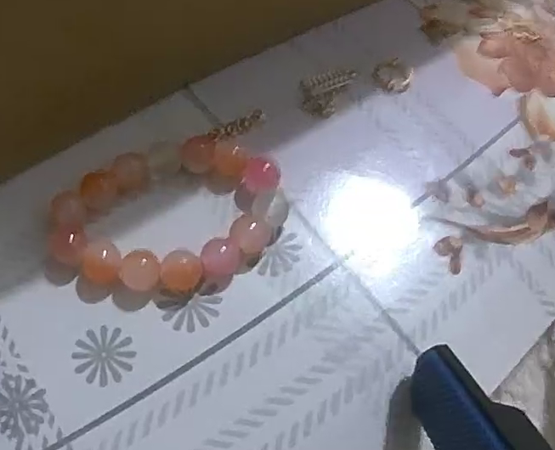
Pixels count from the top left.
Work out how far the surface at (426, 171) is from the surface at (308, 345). 6.4 cm.
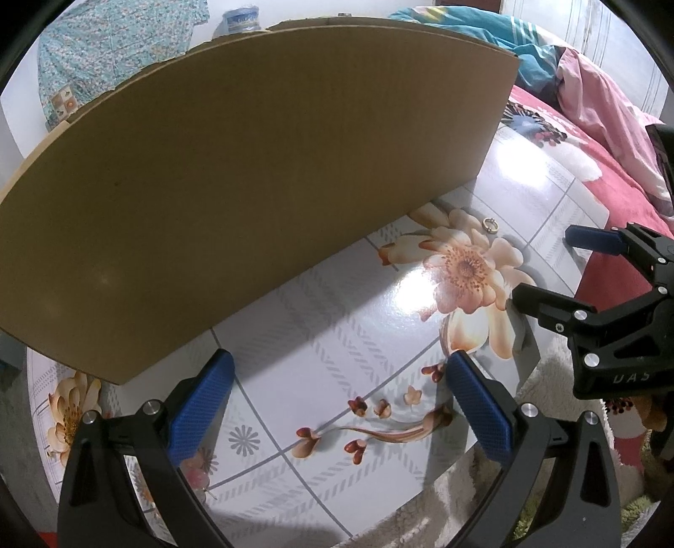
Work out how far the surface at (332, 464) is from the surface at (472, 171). 20.9 cm.
